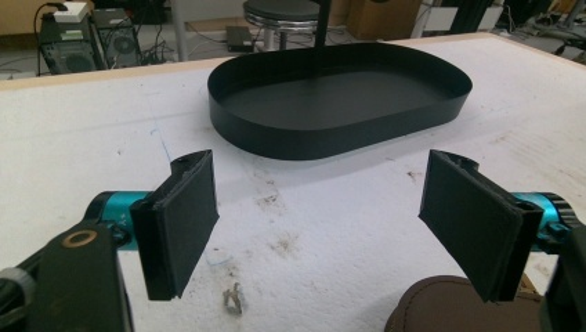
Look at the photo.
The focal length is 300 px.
How far does pixel (x=195, y=134) lie from the point of view of this shot (centimetres)?
Pixel (x=195, y=134) is at a depth of 26.1 cm.
what depth is pixel (x=123, y=119) at
Report lengths in centimetres.
From the viewpoint of this photo, pixel (x=123, y=119) is 26.9 cm away.
Camera distance of pixel (x=73, y=152) (centimetres)?
Seen from the camera, pixel (x=73, y=152) lies at a depth of 23.0 cm.
